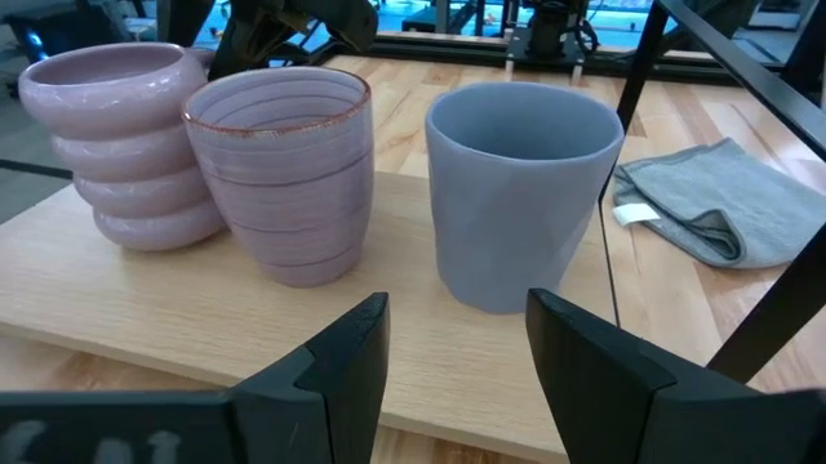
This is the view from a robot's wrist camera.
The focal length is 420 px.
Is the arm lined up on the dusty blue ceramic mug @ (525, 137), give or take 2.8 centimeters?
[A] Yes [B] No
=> B
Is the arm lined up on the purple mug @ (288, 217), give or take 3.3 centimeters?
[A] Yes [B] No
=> B
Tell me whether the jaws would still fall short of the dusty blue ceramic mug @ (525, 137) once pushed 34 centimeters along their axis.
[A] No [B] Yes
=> A
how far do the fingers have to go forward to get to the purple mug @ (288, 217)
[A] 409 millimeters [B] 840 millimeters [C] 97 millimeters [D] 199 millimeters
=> C
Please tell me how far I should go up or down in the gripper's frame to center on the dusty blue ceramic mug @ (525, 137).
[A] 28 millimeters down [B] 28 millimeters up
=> B
